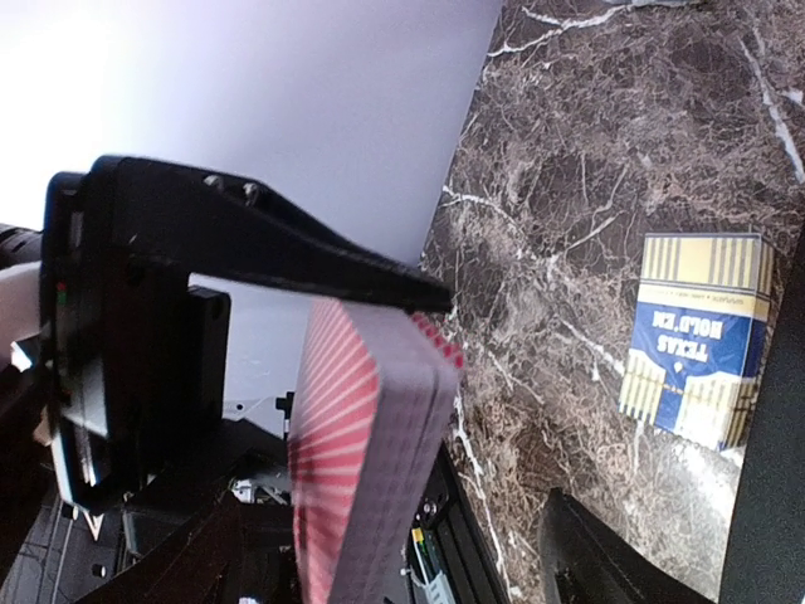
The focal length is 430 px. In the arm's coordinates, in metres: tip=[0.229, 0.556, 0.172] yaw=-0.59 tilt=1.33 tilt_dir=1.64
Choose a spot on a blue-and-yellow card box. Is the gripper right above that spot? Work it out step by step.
Blue-and-yellow card box: pixel (692, 376)
Going straight down, the gripper lands at: (392, 521)
Error right in the picture: about 0.005 m
Error up in the picture: about 0.043 m
Picture right, in the arm's axes = (cos(yaw), sin(yaw)) = (cos(-0.59), sin(-0.59)) = (0.831, -0.556)
Picture up, in the arm's axes = (-sin(yaw), cos(yaw)) = (0.556, 0.831)
Move = error right * picture right + error up * picture up = 0.005 * (0.831, -0.556) + 0.043 * (0.556, 0.831) = (0.028, 0.033) m
Target = tip + move = (0.229, 0.556) + (0.028, 0.033) = (0.257, 0.589) m
Distance to move = sqrt(0.028^2 + 0.033^2) = 0.043 m
Lined up (within 0.02 m)? 0.043 >= 0.02, so no
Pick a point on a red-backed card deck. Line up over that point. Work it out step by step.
Red-backed card deck: pixel (379, 374)
Going straight down, the gripper lands at: (392, 521)
Error right in the picture: about 0.047 m, ignoring height (the point only appears left of the landing spot because of the viewpoint)
Error up in the picture: about 0.024 m
Picture right, in the arm's axes = (cos(yaw), sin(yaw)) = (cos(-0.59), sin(-0.59)) = (0.831, -0.556)
Picture up, in the arm's axes = (-sin(yaw), cos(yaw)) = (0.556, 0.831)
Move = error right * picture right + error up * picture up = 0.047 * (0.831, -0.556) + 0.024 * (0.556, 0.831) = (0.052, -0.006) m
Target = tip + move = (0.229, 0.556) + (0.052, -0.006) = (0.281, 0.550) m
Distance to move = sqrt(0.052^2 + (-0.006)^2) = 0.052 m
Already lined up (within 0.02 m)? 0.052 >= 0.02, so no
